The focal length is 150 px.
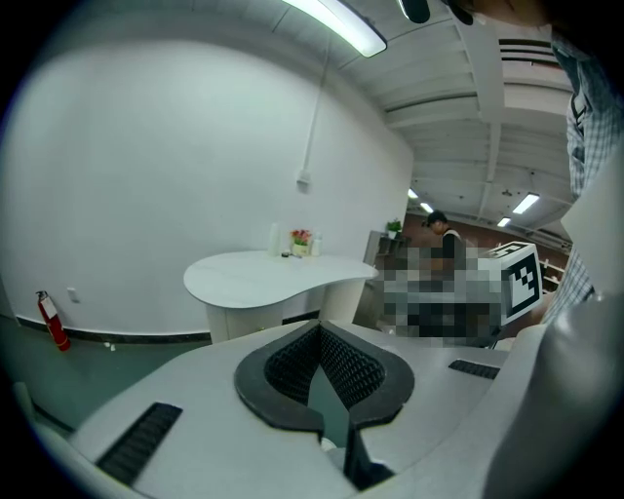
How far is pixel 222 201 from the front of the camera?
806 mm

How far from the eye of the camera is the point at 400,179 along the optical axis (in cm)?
179.7

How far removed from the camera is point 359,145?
1.268m

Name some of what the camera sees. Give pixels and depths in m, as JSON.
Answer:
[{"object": "white curved table", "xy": [262, 273], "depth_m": 0.684}]

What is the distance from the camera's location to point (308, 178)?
3.449 feet

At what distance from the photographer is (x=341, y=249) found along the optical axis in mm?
1464

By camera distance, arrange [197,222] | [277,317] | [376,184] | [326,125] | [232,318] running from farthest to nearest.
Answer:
[376,184]
[326,125]
[197,222]
[277,317]
[232,318]

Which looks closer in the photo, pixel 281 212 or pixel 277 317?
pixel 277 317

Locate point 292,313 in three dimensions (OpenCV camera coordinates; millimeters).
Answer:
(-208, 607, 1332)

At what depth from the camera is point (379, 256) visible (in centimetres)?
168.3

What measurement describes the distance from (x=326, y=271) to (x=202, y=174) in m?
0.944

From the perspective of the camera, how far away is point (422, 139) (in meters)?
1.517

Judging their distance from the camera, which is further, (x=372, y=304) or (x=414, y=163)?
(x=414, y=163)

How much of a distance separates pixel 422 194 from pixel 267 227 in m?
4.464

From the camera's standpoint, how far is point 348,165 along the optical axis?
1256 millimetres

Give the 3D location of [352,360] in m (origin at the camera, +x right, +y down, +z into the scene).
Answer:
(0.022, 0.064, 0.072)

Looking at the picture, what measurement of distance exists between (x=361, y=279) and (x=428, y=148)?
2.355 m

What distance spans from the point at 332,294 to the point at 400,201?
1.720 metres
